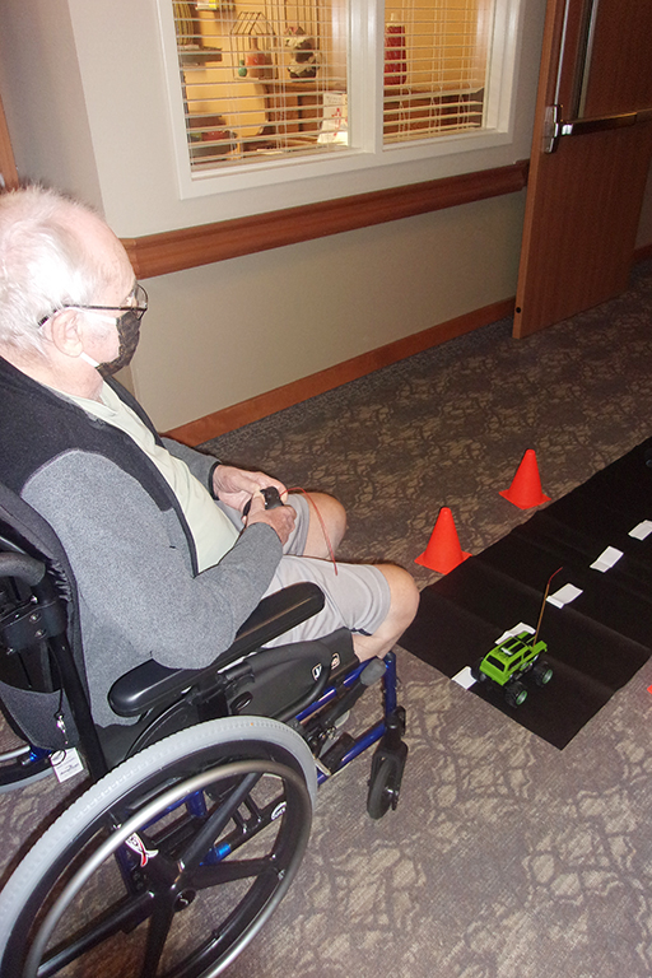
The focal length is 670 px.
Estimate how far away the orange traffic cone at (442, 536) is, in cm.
196.0
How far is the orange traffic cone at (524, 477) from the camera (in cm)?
222.9
